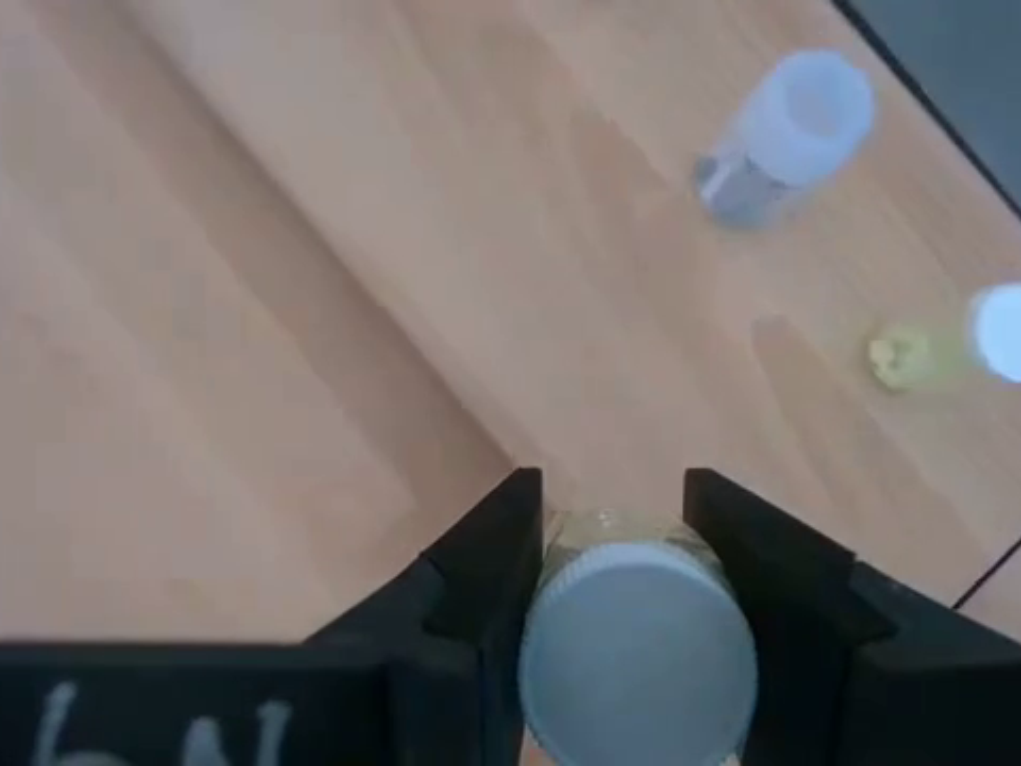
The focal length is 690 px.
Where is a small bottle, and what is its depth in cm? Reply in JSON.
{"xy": [798, 128], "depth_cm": 18.8}
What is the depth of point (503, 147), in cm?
24.1
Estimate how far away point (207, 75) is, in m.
0.238
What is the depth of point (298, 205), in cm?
23.8
